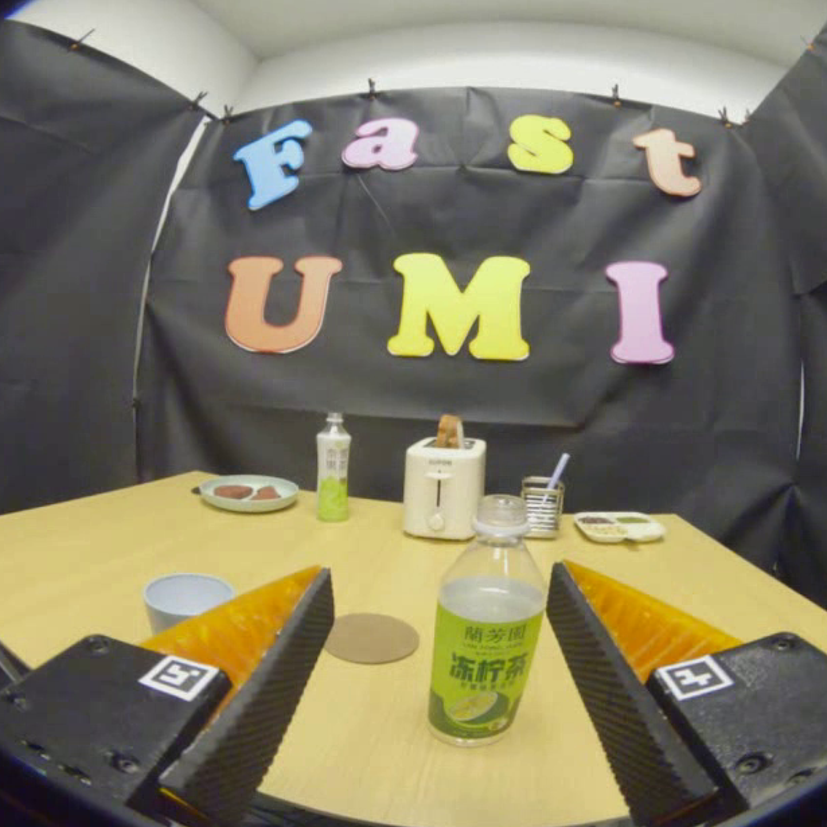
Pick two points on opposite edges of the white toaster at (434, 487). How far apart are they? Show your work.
Actual span ≈ 12.0 cm
Edge pixels: (404, 486), (481, 490)
Span in the image = sqrt((481 - 404)^2 + (490 - 486)^2) = 77 px
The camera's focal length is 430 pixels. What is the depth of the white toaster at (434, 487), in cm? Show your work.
Distance from the camera = focal length * actual span / span in the image = 430 * 12.0 / 77 = 67.0 cm
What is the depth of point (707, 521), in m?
0.84
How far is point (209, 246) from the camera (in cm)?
104.3
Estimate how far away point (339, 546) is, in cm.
58.1
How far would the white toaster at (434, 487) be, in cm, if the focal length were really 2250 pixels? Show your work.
Distance from the camera = focal length * actual span / span in the image = 2250 * 12.0 / 77 = 350.6 cm
